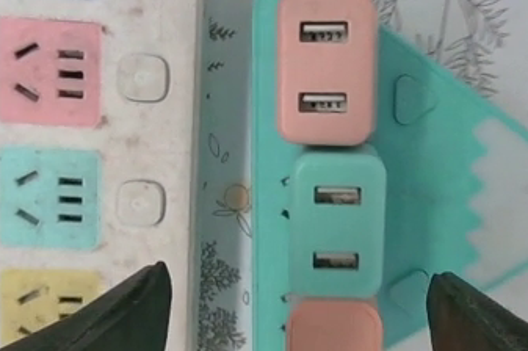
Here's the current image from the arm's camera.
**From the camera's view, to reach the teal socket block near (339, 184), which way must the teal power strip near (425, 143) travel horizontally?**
left

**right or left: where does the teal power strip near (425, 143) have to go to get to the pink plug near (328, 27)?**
left

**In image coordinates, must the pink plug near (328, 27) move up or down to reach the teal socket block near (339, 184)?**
down

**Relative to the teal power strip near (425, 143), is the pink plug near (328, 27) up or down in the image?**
up

